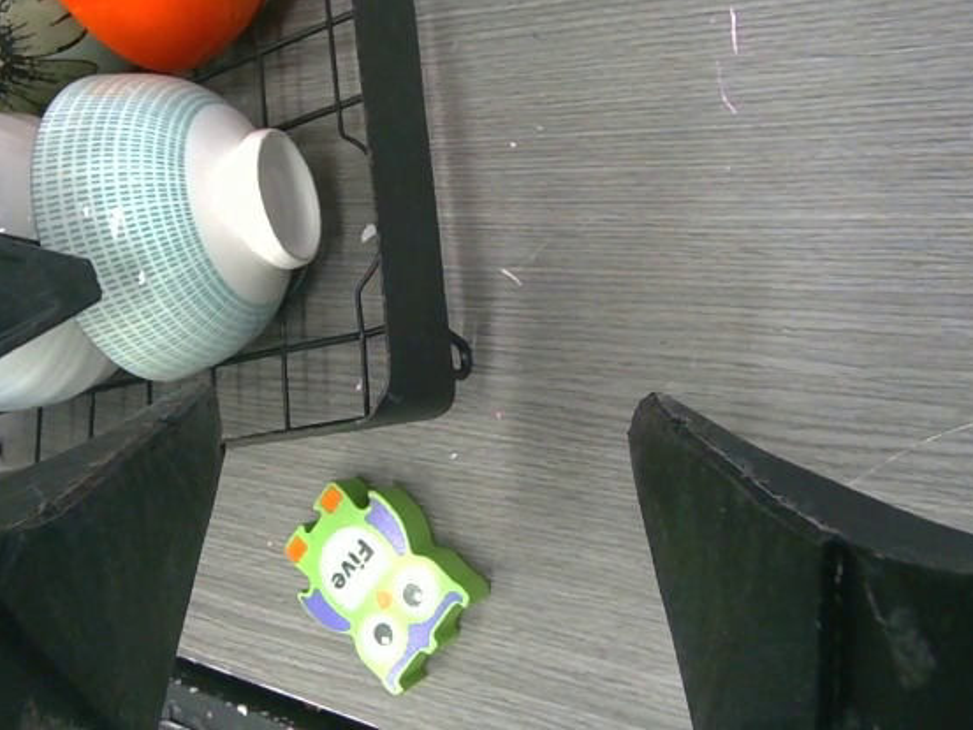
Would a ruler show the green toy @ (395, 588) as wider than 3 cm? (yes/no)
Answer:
Yes
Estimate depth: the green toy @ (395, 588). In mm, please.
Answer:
~271 mm
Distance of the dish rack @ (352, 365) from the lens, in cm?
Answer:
~31.0 cm
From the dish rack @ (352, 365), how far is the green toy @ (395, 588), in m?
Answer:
~0.089 m
